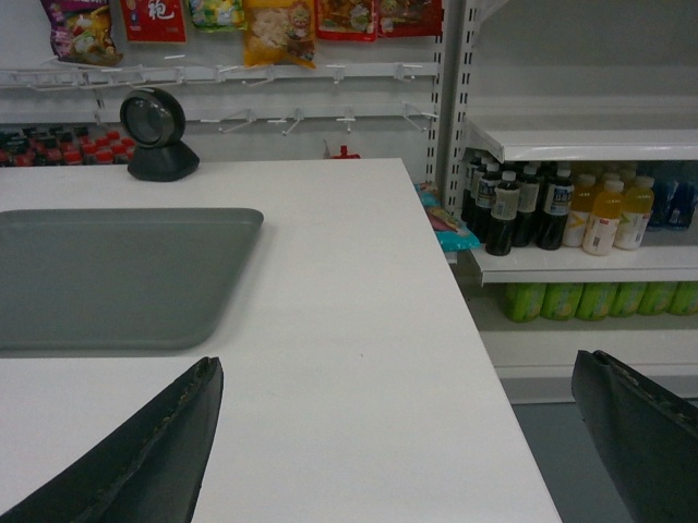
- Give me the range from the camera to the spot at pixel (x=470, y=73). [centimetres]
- 114.2 centimetres
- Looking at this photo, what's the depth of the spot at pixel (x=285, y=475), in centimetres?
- 24.7 centimetres
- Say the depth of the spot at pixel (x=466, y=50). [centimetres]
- 111.6 centimetres
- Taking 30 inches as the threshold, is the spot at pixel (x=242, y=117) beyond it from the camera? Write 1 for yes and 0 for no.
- 1
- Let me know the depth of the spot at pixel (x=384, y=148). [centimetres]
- 123.1 centimetres
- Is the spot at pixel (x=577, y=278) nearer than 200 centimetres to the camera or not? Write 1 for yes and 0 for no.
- 1
